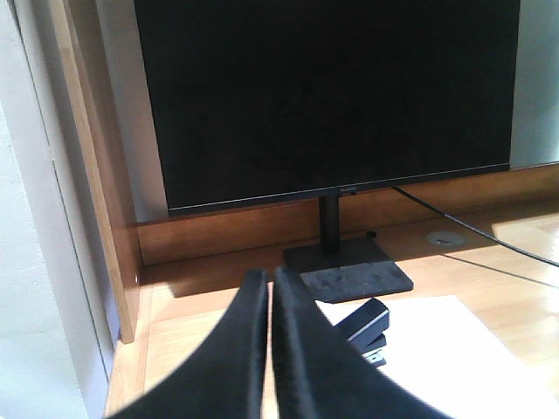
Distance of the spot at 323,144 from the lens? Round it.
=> I'd say 0.61 meters.
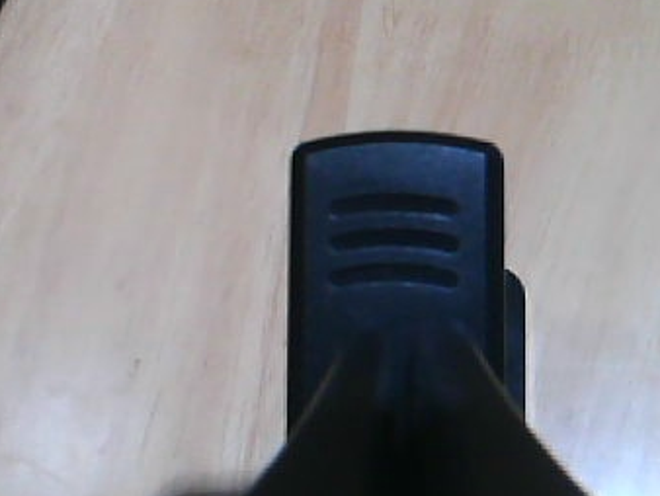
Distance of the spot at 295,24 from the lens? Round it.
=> I'd say 0.26 meters.
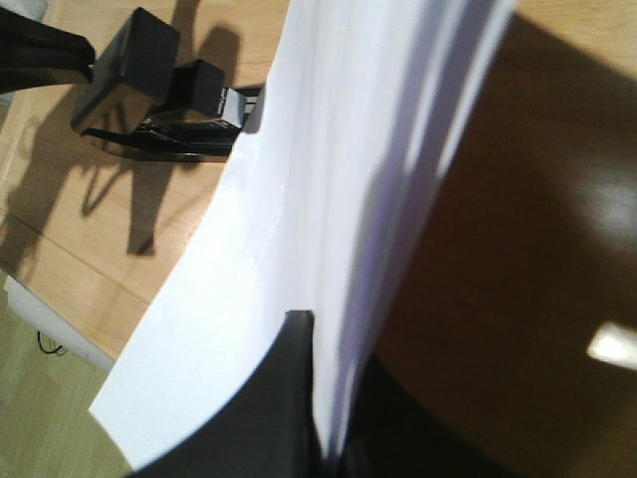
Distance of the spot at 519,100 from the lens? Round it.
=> I'd say 0.19 meters.
